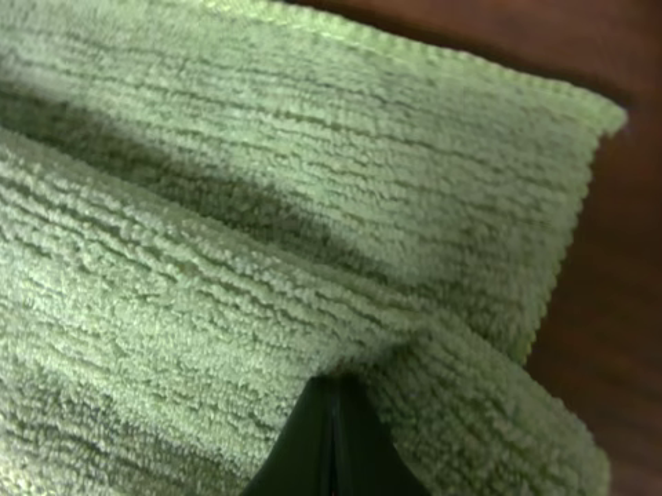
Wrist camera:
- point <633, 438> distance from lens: 8.9 cm
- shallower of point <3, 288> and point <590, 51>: Point <590, 51>
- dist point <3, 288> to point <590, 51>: 13.1 cm
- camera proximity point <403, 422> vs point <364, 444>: Point <364, 444>
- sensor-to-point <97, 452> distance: 10.3 cm
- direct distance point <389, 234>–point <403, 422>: 3.8 cm
